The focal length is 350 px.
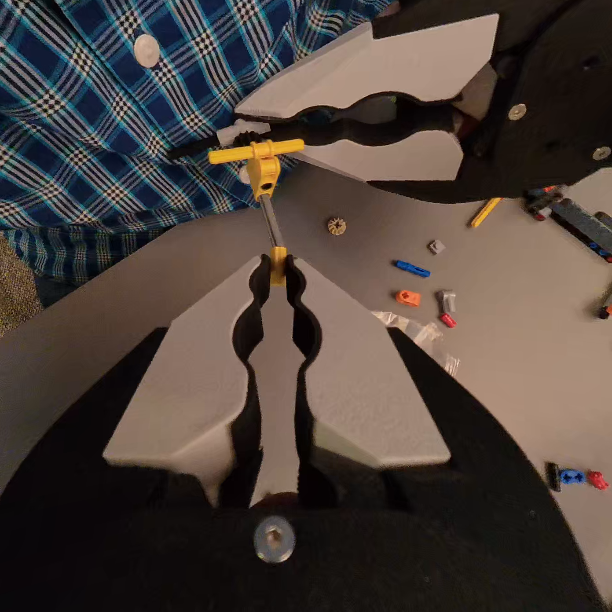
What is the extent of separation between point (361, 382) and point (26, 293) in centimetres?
115.0

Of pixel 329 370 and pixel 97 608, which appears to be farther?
pixel 329 370

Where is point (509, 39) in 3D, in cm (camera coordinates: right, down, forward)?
(7.1, -9.4, 12.8)

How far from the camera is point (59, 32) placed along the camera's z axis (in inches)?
3.72

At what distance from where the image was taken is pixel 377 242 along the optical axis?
260 mm

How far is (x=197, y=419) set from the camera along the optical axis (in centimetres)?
6.9

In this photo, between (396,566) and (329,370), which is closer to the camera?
(396,566)

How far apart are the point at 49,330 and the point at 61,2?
0.20m

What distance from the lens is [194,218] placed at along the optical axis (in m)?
0.24

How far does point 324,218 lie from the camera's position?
0.26m

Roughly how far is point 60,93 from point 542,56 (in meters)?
0.16

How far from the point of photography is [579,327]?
0.27 m

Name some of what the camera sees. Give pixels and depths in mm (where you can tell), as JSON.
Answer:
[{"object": "black beam assembly", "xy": [588, 227], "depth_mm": 271}, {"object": "small yellow bush", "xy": [277, 265]}, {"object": "grey axle", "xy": [270, 220], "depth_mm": 158}, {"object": "orange connector", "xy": [407, 297], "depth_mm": 249}, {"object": "tan gear", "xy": [336, 226], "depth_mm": 257}, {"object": "clear plastic bag", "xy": [419, 333]}]

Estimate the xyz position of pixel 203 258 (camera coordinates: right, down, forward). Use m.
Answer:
(-0.074, -0.033, 0.243)

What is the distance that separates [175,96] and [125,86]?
21mm

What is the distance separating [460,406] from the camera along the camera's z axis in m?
0.08

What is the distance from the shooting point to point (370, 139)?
16.1 cm
